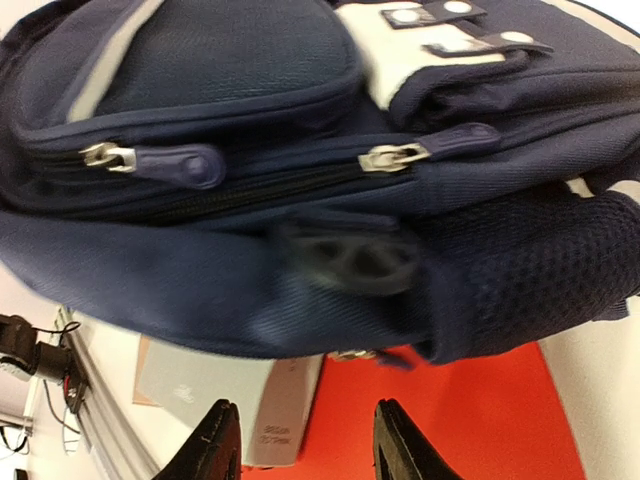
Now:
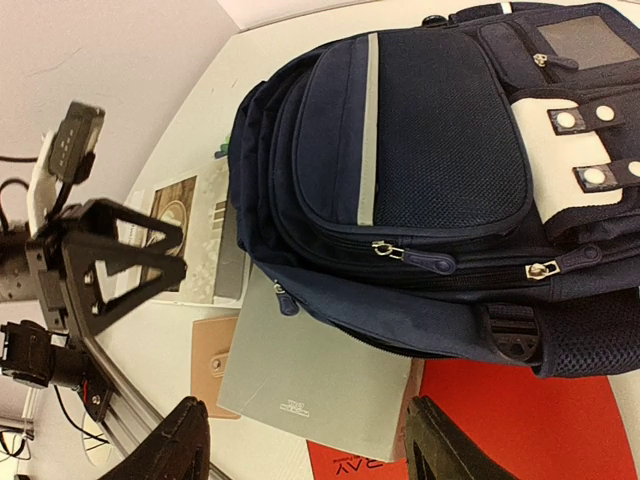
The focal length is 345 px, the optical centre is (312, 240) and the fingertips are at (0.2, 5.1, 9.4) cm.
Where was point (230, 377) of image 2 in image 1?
[149, 361]
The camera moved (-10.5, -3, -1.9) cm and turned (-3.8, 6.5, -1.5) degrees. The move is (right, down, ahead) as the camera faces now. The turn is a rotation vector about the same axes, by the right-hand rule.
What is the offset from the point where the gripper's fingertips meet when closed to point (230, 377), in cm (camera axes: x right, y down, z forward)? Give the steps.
Same point in image 1: (149, 361)
Lens distortion: too large to triangulate
Depth by eye ≈ 27.0 cm
Right of the camera ≈ -6.9 cm
Down from the camera ≈ 11.5 cm
Offset = (right, down, depth) - fingertips = (-6.9, 11.5, 27.0) - (0.2, 5.1, 9.4) = (-7.1, 6.4, 17.6) cm
Between the fingers? no
